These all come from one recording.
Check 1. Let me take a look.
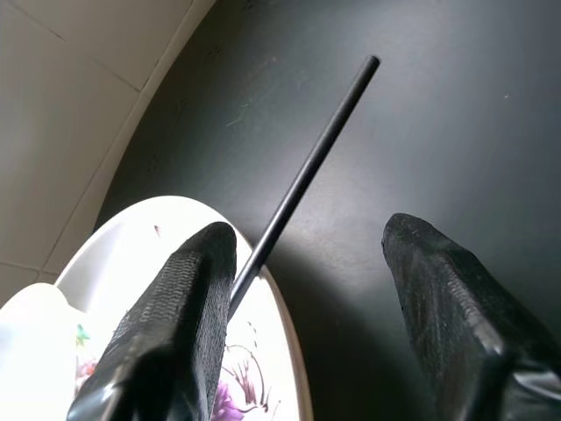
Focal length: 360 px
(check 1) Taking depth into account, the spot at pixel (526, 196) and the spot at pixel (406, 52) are 10 centimetres apart.
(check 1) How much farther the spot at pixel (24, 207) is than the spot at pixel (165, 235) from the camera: 11 centimetres.
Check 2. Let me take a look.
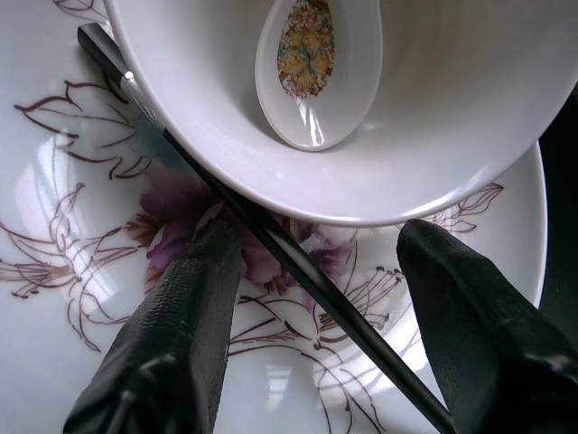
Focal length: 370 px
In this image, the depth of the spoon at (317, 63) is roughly 12 centimetres.
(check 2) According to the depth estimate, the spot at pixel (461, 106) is 11 centimetres from the camera.
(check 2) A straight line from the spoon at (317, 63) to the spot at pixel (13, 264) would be 11 centimetres long.
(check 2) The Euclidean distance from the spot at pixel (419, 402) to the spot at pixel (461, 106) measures 9 centimetres.
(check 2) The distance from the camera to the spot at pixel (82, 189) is 11 centimetres.
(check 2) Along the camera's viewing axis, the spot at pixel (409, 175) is 11 centimetres out.
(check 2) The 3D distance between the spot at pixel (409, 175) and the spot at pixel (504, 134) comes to 3 centimetres.
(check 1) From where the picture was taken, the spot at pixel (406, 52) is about 18 centimetres away.
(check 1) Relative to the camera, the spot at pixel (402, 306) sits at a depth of 9 centimetres.
